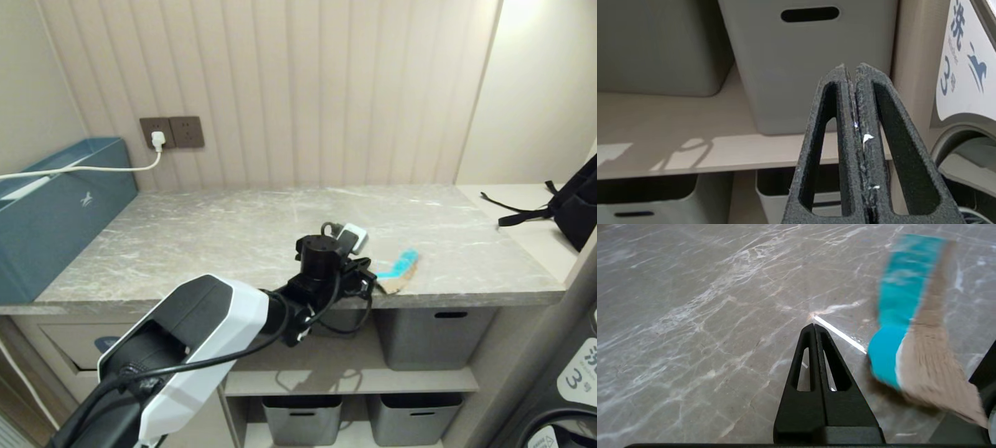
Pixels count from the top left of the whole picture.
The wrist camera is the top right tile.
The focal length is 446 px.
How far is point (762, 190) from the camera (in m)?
0.84
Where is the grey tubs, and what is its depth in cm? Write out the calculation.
Location: (808, 45)
Edges: (734, 53), (894, 41)
Apparent span = √((894 - 734)² + (53 - 41)²) = 160 px
Real span ≈ 23.4 cm
Distance = focal length × real span / apparent span = 446 × 23.4 / 160 = 65.2 cm
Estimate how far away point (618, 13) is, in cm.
73.2
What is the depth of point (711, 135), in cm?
79.8
